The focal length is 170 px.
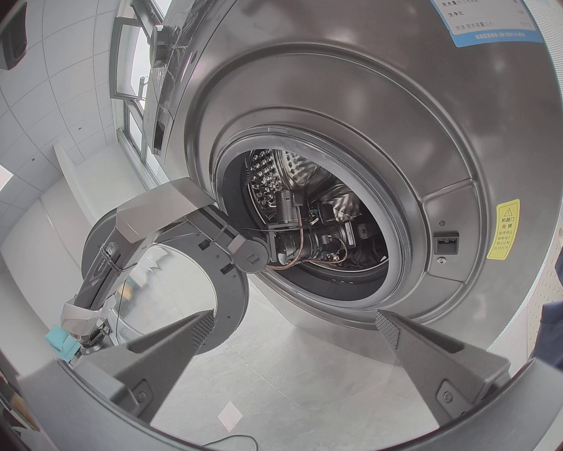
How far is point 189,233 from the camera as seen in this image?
342 millimetres

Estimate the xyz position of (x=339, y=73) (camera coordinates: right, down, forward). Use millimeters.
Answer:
(36, -98, 85)

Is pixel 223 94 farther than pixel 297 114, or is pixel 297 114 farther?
pixel 223 94

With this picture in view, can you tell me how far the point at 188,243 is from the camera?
348 millimetres

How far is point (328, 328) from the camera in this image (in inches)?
16.36

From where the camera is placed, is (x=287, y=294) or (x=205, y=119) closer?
(x=205, y=119)

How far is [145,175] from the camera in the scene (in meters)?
2.917

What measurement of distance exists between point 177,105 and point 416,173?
0.289 metres

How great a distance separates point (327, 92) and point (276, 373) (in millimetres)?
718

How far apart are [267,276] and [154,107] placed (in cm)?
42.4

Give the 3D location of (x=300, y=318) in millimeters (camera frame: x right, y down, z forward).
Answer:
(56, 290, 502)

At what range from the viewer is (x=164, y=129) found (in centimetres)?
25.7

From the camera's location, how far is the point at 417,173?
98 millimetres

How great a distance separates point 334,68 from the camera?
0.084 m

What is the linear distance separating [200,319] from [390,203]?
152mm

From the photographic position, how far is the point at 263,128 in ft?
0.494

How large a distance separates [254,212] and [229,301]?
0.227 meters

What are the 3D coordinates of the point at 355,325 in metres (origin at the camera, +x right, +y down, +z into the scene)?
(0.148, 0.203, 0.303)

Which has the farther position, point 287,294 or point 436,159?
point 287,294

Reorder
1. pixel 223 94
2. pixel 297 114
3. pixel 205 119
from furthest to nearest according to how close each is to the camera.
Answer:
pixel 205 119, pixel 223 94, pixel 297 114

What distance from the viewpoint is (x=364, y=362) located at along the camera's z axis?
1.277ft

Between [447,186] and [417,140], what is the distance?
0.130ft

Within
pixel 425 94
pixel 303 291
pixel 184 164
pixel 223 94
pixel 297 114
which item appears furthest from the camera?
pixel 303 291
